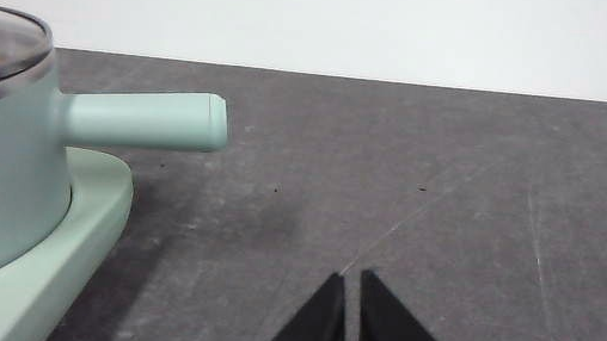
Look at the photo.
- sensor-to-handle distance (centimeters): 27.6
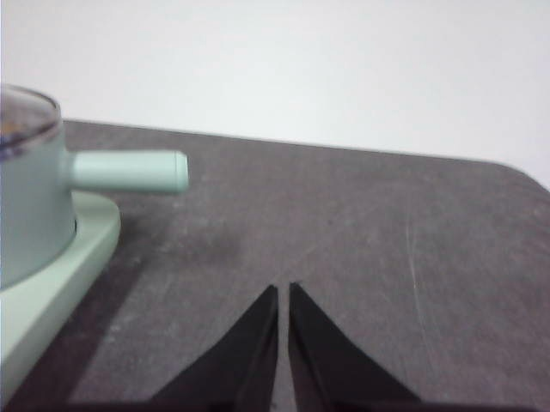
- sensor-to-handle distance (centimeters): 27.2
